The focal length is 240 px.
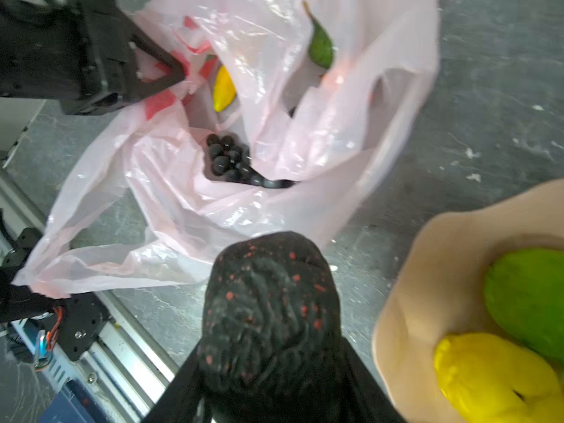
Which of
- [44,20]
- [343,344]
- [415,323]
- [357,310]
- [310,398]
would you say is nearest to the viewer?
[310,398]

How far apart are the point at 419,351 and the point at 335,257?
0.109m

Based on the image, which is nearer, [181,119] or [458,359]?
[458,359]

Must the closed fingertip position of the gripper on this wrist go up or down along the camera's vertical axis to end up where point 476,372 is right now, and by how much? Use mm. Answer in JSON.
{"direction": "down", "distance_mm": 59}

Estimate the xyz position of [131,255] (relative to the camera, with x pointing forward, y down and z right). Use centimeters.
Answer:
(21.1, 3.7, -13.6)

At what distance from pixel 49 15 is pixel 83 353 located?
347mm

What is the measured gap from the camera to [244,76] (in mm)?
200

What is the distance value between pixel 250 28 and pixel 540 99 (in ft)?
0.974

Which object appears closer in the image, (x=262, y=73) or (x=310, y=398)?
(x=310, y=398)

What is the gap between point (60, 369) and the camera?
1.011 feet

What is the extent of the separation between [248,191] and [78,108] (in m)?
0.161

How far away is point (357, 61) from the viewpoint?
0.147 metres

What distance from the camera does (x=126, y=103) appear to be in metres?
0.200

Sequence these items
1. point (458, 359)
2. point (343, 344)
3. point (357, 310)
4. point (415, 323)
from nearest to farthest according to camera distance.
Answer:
point (343, 344) < point (458, 359) < point (415, 323) < point (357, 310)

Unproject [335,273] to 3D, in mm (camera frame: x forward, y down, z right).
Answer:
(262, 64, 58)

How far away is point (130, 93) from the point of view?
0.193 meters

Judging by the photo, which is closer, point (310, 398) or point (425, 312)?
point (310, 398)

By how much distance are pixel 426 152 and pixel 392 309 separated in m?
0.166

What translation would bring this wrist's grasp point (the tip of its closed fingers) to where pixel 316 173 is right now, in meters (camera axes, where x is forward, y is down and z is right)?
(0.077, -0.076, 0.027)

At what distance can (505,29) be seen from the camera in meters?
0.266

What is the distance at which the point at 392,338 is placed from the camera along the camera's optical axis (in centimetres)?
19.5

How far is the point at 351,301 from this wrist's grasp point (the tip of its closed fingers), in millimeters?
182

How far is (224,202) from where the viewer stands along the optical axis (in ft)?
0.738

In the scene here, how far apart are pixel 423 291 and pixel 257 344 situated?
0.207m

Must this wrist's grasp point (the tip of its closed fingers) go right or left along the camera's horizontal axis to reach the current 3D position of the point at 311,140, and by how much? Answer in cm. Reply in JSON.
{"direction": "right", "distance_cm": 2.2}

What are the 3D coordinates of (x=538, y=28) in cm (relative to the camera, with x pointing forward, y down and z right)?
(25.9, -18.3, 27.3)

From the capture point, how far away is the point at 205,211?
22.6 centimetres
